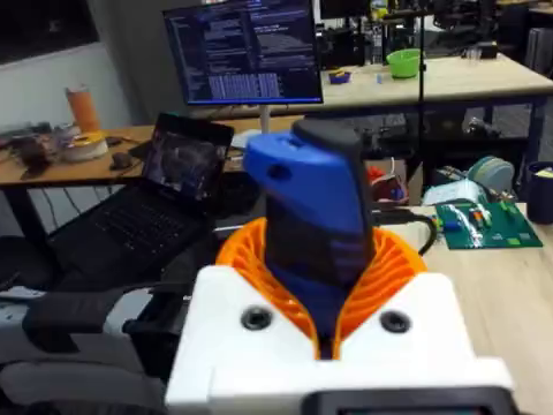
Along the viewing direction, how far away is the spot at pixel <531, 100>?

1.99 m.

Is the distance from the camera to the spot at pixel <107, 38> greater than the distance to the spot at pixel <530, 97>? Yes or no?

Yes.

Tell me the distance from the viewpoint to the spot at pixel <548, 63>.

4.46 m.

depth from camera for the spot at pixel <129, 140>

2.06 m.

